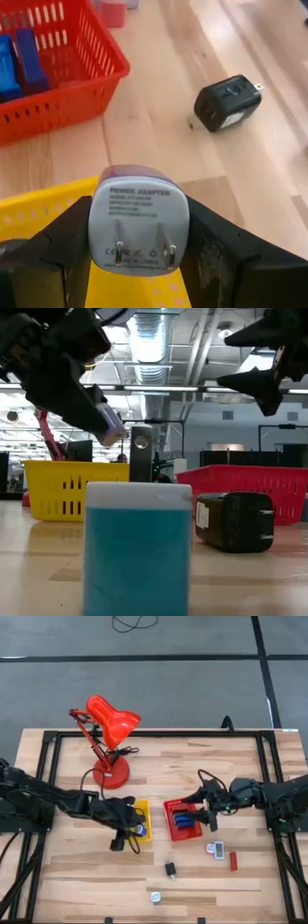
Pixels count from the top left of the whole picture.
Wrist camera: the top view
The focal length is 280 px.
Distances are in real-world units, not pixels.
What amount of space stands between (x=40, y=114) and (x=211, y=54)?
0.638 ft

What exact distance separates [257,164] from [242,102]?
2.07 inches

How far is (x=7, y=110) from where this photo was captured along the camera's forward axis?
0.17m

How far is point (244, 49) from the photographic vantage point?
1.029ft

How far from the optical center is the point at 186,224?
86 millimetres

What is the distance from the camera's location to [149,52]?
0.29 metres

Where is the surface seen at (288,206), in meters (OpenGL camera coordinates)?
(0.101, -0.040, -0.229)

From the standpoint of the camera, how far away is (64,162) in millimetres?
210

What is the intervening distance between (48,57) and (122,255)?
229mm

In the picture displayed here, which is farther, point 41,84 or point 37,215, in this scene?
point 41,84

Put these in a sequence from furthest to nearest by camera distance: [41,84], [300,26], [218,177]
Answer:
1. [300,26]
2. [218,177]
3. [41,84]

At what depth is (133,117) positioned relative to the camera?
24.4 cm

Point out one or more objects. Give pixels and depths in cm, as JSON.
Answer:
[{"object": "power adapter", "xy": [138, 220], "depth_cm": 8.2}]

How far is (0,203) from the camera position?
13.3cm

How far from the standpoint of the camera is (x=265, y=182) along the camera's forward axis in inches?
9.28

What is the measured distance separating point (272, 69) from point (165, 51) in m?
0.11

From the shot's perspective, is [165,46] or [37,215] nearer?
[37,215]

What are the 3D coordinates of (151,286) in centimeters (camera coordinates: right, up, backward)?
(-0.2, -8.5, -17.7)
